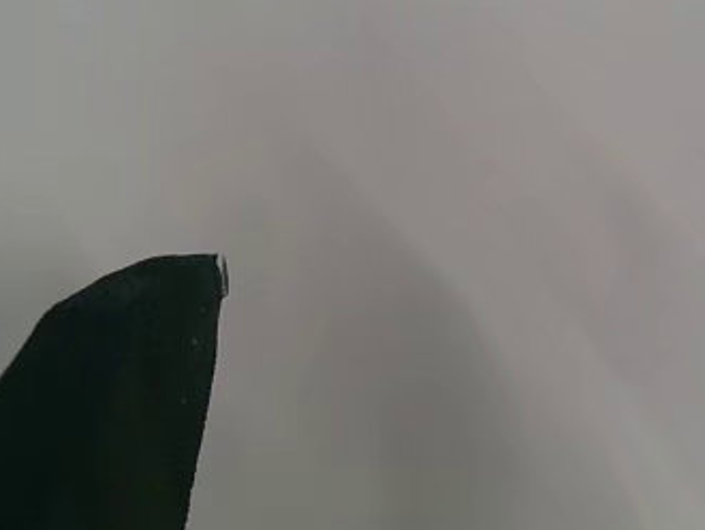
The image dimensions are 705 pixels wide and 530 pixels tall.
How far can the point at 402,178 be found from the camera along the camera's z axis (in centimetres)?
16.8

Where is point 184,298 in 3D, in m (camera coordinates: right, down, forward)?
(-0.017, 0.003, 0.092)

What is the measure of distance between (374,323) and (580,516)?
0.05 metres

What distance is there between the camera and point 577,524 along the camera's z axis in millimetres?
130

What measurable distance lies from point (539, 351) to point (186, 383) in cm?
7.8

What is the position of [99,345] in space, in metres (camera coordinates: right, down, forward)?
(-0.021, 0.007, 0.075)

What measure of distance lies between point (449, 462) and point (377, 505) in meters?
0.01

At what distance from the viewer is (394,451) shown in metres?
0.13

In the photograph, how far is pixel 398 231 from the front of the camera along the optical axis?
159 millimetres

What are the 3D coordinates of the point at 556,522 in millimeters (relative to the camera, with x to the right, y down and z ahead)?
(32, 40, 130)

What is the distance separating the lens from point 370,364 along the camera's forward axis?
140 millimetres

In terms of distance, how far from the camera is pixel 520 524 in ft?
0.42

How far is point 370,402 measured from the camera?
0.446 feet

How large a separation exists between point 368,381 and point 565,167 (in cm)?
7.1

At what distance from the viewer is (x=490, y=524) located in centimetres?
12.9

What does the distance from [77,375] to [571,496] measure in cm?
8.8

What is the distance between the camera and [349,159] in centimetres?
16.8
